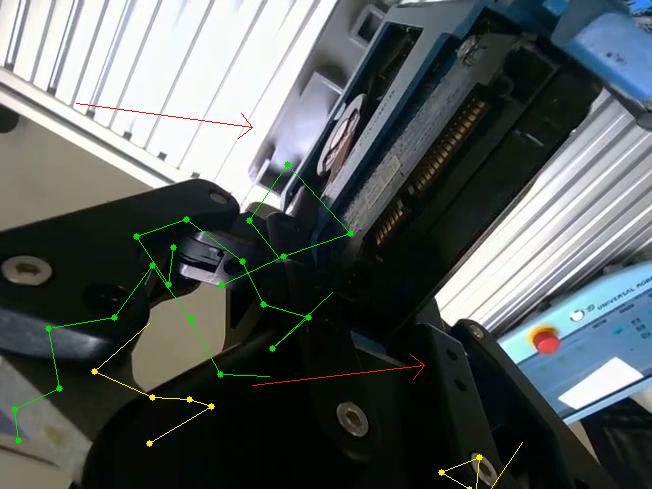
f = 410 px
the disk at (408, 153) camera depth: 10.8 centimetres
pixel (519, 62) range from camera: 8.6 centimetres
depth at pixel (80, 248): 7.4 centimetres
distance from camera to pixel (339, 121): 18.0 centimetres
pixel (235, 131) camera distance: 42.5 centimetres
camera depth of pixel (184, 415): 6.2 centimetres
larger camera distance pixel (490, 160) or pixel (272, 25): pixel (272, 25)
